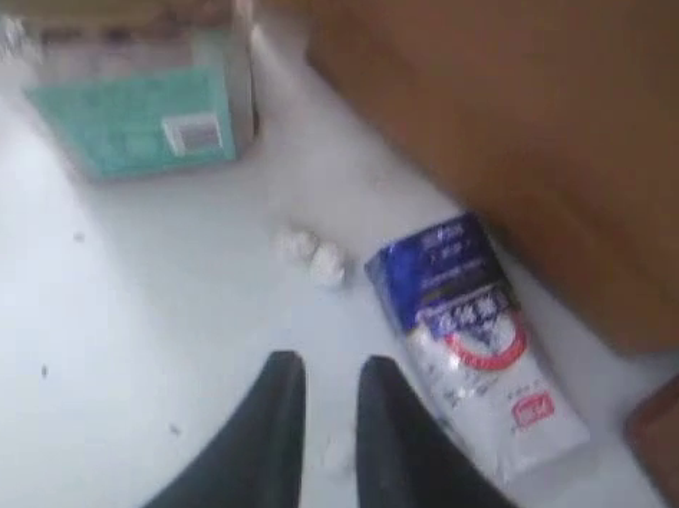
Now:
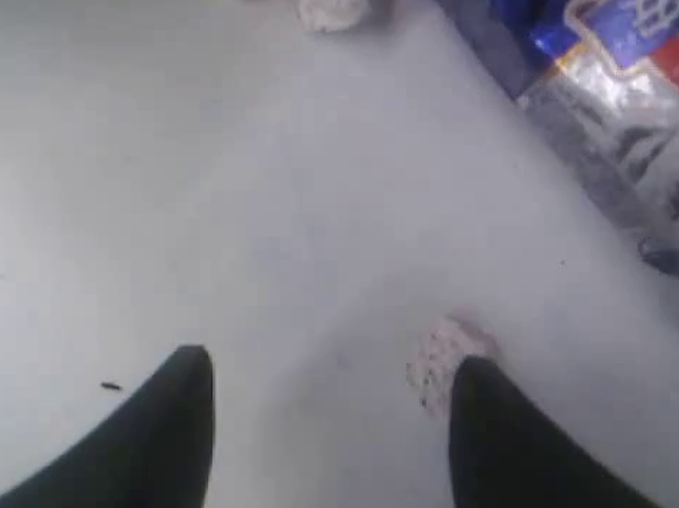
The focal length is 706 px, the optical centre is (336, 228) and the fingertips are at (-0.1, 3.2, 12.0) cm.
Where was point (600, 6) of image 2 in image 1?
[429, 316]
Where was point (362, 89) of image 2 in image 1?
[332, 315]
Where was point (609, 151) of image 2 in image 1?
[425, 369]
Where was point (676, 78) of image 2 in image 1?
[450, 349]
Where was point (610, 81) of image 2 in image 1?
[429, 343]
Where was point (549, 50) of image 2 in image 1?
[410, 326]
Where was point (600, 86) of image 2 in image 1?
[425, 344]
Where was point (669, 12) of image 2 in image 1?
[450, 325]
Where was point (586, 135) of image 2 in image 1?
[419, 361]
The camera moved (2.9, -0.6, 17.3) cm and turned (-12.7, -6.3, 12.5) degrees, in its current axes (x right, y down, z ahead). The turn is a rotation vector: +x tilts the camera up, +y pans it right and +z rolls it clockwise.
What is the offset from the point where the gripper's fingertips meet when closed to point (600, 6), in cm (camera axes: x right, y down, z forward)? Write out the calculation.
In image 1: (429, 316)
Lens distortion: small
Corrected for the turn = (429, 316) rotated by (12.7, 6.3, -12.5) degrees = (509, 129)
Parallax in y = 129 − 6 = 123 px
Pixels from centre = 129 − 228 = -99 px
Depth = (focal length × move down − pixels from centre × move ahead) / parallax = (706 × (-0.6) − (-99) × 17.3) / 123 = (-423.6 − (-1712.7)) / 123 = 1289.1 / 123 = 10.5 cm
Right of the camera = (x − centre x) × depth / focal length = (600 − 336) × 10.5 / 706 = 3.9 cm
Down from the camera = (y − centre y) × depth / focal length = (6 − 228) × 10.5 / 706 = -3.3 cm
From the fingertips = (right, down, depth) − fingertips = (3.9, -3.3, 10.5) − (-0.1, 3.2, 12.0) = (4.0, -6.5, -1.5) cm
If I closed now, would that point be between the fingertips? no
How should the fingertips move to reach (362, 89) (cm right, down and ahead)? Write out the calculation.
In image 1: (332, 315)
Lens distortion: small
Corrected for the turn = (332, 315) rotated by (12.7, 6.3, -12.5) degrees = (411, 149)
Parallax in y = 149 − 89 = 60 px
Pixels from centre = 149 − 228 = -79 px
Depth = (focal length × move down − pixels from centre × move ahead) / parallax = (706 × (-0.6) − (-79) × 17.3) / 60 = (-423.6 − (-1366.7)) / 60 = 943.1 / 60 = 15.7 cm
Right of the camera = (x − centre x) × depth / focal length = (362 − 336) × 15.7 / 706 = 0.6 cm
Down from the camera = (y − centre y) × depth / focal length = (89 − 228) × 15.7 / 706 = -3.1 cm
From the fingertips = (right, down, depth) − fingertips = (0.6, -3.1, 15.7) − (-0.1, 3.2, 12.0) = (0.7, -6.3, 3.7) cm
If I closed now, would that point be between the fingertips? no
